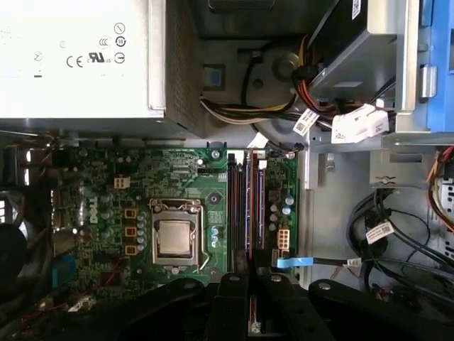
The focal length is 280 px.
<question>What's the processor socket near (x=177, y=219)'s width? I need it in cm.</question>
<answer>approximately 4.8 cm</answer>
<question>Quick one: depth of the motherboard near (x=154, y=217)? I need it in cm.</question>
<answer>approximately 27.4 cm</answer>
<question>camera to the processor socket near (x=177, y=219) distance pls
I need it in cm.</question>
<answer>approximately 27.4 cm</answer>
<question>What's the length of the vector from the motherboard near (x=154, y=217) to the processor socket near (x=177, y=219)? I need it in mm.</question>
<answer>approximately 22 mm</answer>
